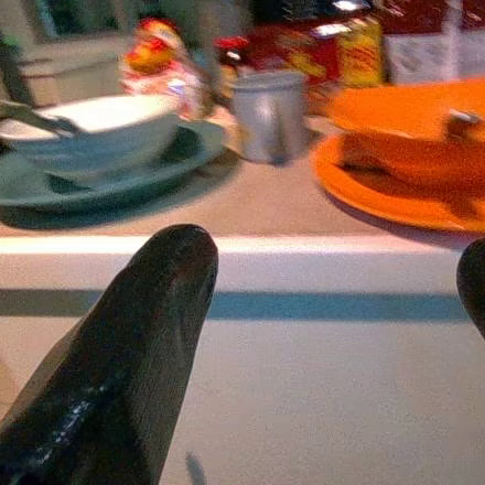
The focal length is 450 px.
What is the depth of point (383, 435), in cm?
35.3
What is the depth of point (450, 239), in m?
0.266
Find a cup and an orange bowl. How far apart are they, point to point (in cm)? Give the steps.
Cup: pixel (270, 111), depth ≈ 40.7 cm
Orange bowl: pixel (452, 127), depth ≈ 26.4 cm
Offset across the image ≈ 12.7 cm
Depth offset = 40.7 − 26.4 = 14.3 cm
Straight-line distance = √(offset across the image² + depth offset²) = √(12.7² + 14.3²) = 19.1 cm
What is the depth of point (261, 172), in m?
0.405
